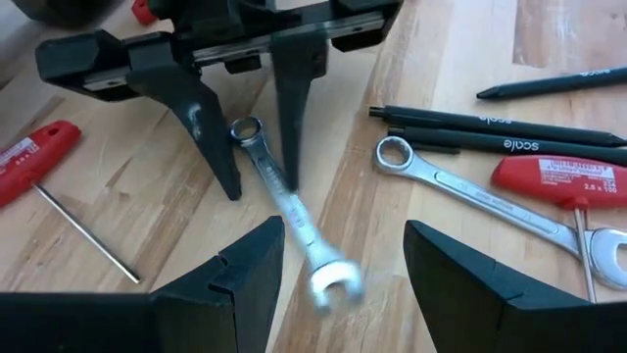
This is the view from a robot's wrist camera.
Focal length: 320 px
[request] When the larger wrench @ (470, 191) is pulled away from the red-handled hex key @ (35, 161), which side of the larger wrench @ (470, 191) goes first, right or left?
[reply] Right
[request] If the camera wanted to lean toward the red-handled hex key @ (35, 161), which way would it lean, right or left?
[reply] Left
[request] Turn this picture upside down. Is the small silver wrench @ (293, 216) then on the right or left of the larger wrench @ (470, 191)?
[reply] Right
